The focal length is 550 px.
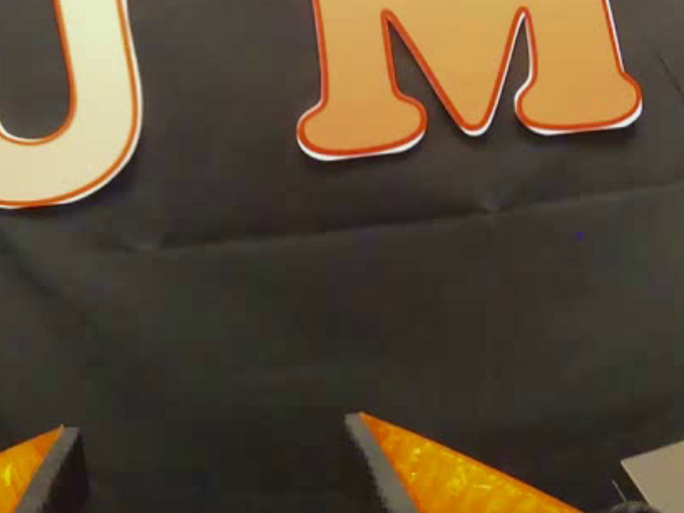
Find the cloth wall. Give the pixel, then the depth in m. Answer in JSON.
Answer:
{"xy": [208, 308], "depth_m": 0.537}

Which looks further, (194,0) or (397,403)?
(397,403)

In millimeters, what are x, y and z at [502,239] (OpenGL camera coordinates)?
(163, 16, -536)

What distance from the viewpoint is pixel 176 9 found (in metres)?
0.443

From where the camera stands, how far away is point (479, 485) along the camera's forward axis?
11.5cm

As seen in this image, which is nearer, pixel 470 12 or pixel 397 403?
pixel 470 12

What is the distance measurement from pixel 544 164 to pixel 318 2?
27.9 centimetres

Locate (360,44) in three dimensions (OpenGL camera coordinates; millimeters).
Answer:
(25, 216, -461)

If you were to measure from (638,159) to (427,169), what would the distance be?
247mm

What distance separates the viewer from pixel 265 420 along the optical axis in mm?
583

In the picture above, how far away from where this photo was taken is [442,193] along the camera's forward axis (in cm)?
51.5

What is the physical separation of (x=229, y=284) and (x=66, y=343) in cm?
20.8

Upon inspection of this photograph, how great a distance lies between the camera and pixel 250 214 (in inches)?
20.05

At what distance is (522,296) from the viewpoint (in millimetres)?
559

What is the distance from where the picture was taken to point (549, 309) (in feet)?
1.861

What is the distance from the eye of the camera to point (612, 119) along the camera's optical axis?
0.506 meters

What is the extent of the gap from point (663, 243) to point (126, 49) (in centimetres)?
62.1

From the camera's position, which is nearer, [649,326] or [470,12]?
[470,12]
